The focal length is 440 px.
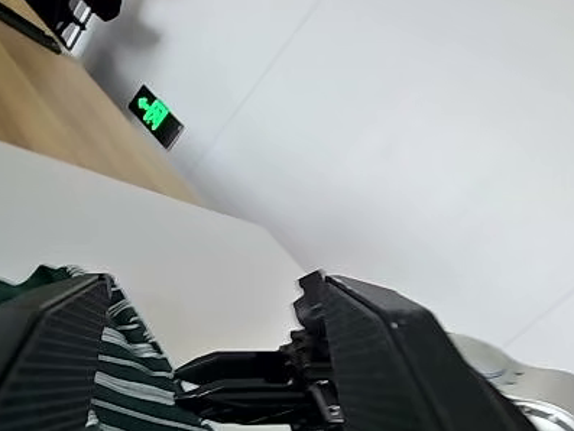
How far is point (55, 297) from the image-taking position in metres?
0.073

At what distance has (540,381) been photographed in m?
0.264

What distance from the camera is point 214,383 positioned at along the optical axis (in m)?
0.248

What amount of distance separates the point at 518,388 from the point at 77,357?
0.255 metres

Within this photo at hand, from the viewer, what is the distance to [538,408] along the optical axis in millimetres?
247

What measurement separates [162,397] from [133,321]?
0.071m

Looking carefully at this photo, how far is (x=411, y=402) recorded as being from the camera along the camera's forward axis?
0.060 metres

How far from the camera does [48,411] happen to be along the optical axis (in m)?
0.064

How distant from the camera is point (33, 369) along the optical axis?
2.37 inches

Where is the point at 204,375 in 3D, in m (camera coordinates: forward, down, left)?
(0.251, 0.096, 0.049)

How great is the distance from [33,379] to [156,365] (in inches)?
10.66

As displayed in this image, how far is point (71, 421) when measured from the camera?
0.236 feet

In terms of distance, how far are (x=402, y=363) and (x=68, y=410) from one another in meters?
0.058

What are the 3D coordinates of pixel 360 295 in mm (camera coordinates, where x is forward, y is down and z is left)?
(82, 15, -13)

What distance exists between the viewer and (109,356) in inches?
11.06

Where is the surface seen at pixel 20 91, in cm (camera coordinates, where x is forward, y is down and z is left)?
(55.7, -16.3, 34.9)
